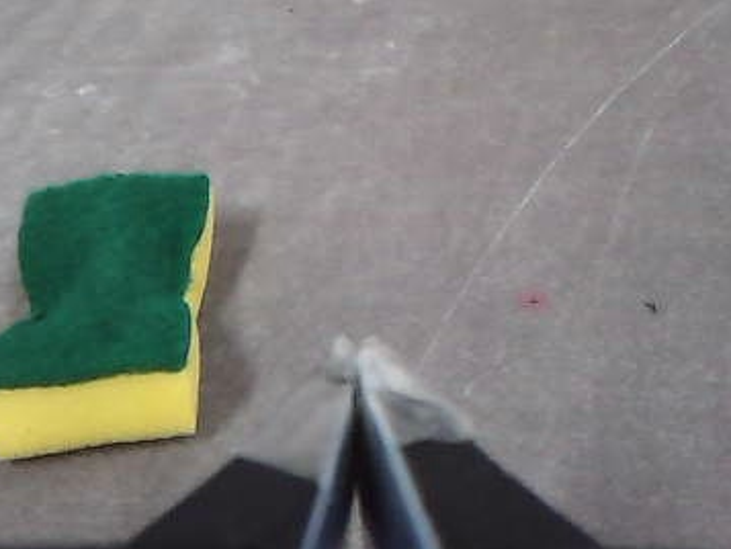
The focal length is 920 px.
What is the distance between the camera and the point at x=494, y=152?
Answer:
Depth: 38.4 cm.
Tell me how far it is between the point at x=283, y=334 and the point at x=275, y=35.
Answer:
They're about 23.7 cm apart.
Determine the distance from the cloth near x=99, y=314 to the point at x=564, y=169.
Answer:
About 19.0 cm, straight-line.
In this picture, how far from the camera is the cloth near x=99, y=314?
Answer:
About 28.5 cm.
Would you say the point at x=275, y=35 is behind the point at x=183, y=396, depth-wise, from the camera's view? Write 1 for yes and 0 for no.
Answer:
1
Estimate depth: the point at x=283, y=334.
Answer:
Close to 31.8 cm.
